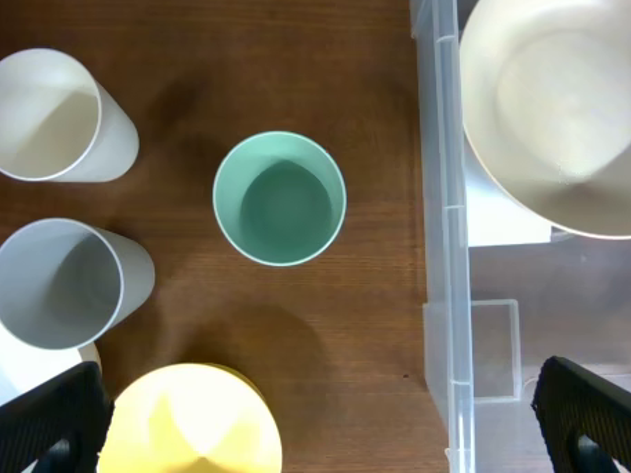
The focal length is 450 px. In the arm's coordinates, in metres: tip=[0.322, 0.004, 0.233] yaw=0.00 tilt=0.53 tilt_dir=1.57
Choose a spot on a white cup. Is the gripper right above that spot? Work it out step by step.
White cup: pixel (54, 130)
Where the gripper would land: (324, 293)
Gap right in the image ~ -0.196 m
Gap up in the image ~ 0.116 m
Image right, in the arm's axes = (cos(yaw), sin(yaw)) = (cos(0.00), sin(0.00)) = (1.000, 0.000)
Image up, in the arm's axes = (-sin(yaw), cos(yaw)) = (0.000, 1.000)
Move = gap right * image right + gap up * image up = -0.196 * (1.000, 0.000) + 0.116 * (0.000, 1.000) = (-0.196, 0.116) m
Goal = tip + move = (0.322, 0.004) + (-0.196, 0.116) = (0.126, 0.120) m
Distance to move = sqrt((-0.196)**2 + 0.116**2) = 0.228 m
Lined up (within 0.02 m)? 0.228 >= 0.02, so no
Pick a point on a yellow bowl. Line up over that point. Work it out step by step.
Yellow bowl: pixel (192, 422)
Where the gripper would land: (324, 293)
Gap right in the image ~ -0.097 m
Gap up in the image ~ -0.097 m
Image right, in the arm's axes = (cos(yaw), sin(yaw)) = (cos(0.00), sin(0.00)) = (1.000, 0.000)
Image up, in the arm's axes = (-sin(yaw), cos(yaw)) = (0.000, 1.000)
Move = gap right * image right + gap up * image up = -0.097 * (1.000, 0.000) + (-0.097) * (0.000, 1.000) = (-0.097, -0.097) m
Goal = tip + move = (0.322, 0.004) + (-0.097, -0.097) = (0.225, -0.093) m
Distance to move = sqrt((-0.097)**2 + (-0.097)**2) = 0.137 m
Lined up already (within 0.02 m)? 0.137 >= 0.02, so no
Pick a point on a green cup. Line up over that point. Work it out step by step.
Green cup: pixel (278, 190)
Where the gripper would land: (324, 293)
Gap right in the image ~ -0.036 m
Gap up in the image ~ 0.077 m
Image right, in the arm's axes = (cos(yaw), sin(yaw)) = (cos(0.00), sin(0.00)) = (1.000, 0.000)
Image up, in the arm's axes = (-sin(yaw), cos(yaw)) = (0.000, 1.000)
Move = gap right * image right + gap up * image up = -0.036 * (1.000, 0.000) + 0.077 * (0.000, 1.000) = (-0.036, 0.077) m
Goal = tip + move = (0.322, 0.004) + (-0.036, 0.077) = (0.286, 0.081) m
Distance to move = sqrt((-0.036)**2 + 0.077**2) = 0.085 m
Lined up already (within 0.02 m)? 0.085 >= 0.02, so no
